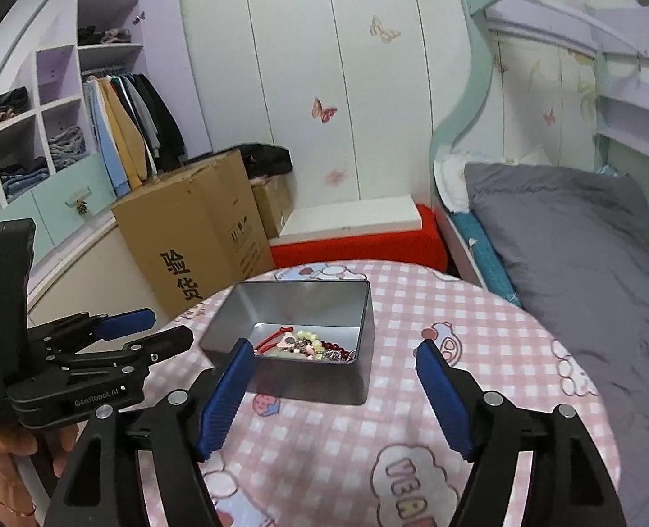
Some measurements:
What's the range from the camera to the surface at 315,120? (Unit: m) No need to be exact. 1.22 m
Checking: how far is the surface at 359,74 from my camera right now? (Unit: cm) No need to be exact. 106 cm
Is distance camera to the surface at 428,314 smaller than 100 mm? no
